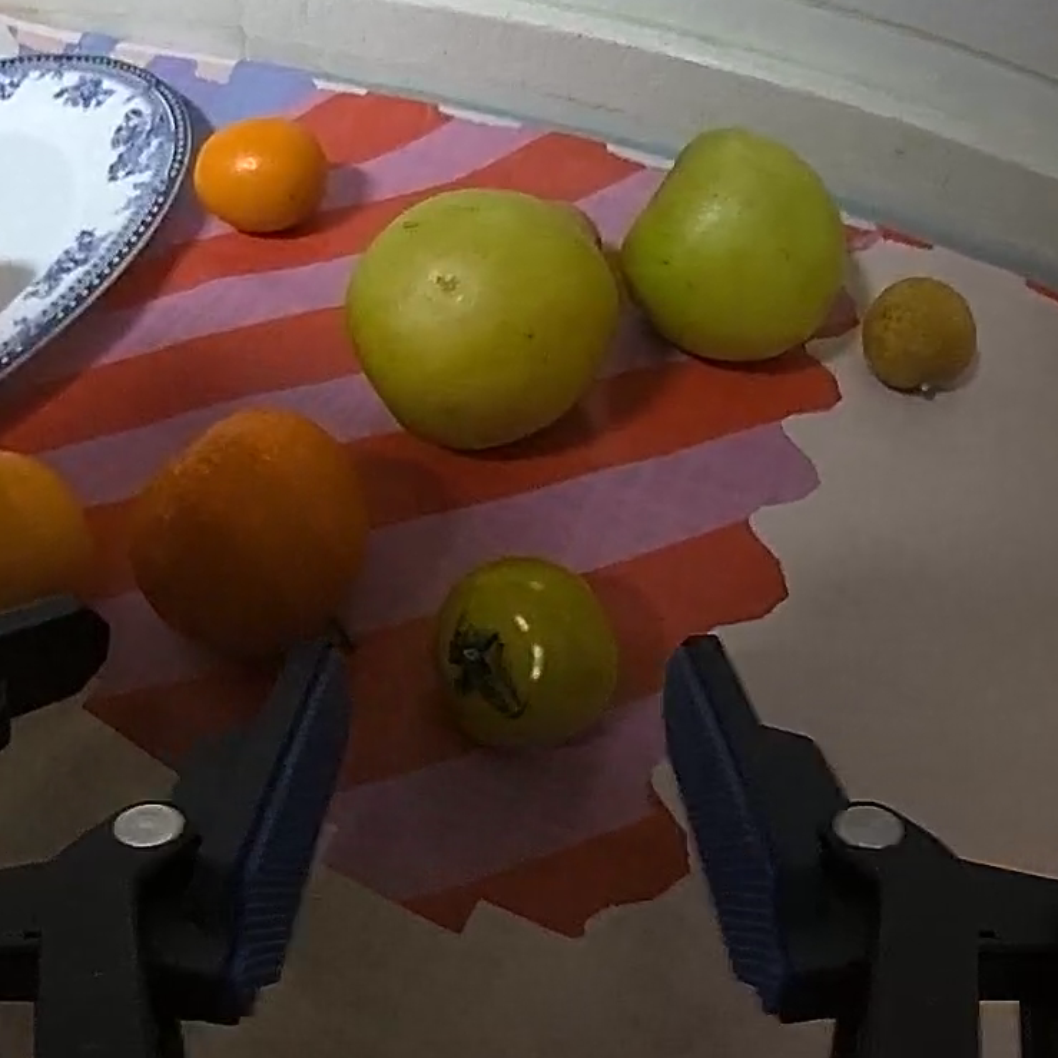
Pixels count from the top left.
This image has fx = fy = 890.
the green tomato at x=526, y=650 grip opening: 2.7 cm
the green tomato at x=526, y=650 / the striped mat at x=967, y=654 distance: 8.8 cm
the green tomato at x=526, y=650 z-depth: 12.3 cm
